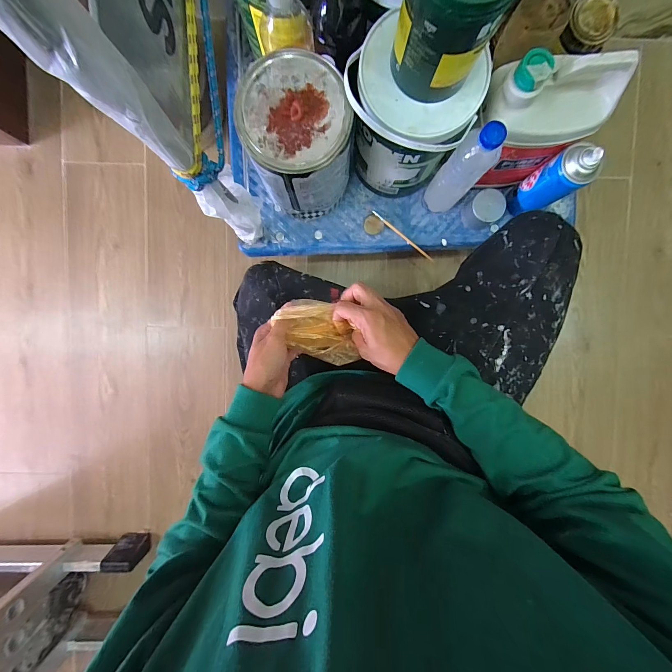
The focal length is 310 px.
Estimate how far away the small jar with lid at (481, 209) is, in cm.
59.2
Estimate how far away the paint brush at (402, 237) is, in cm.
62.2
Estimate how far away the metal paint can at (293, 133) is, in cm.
51.8
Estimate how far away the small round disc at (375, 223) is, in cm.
62.0
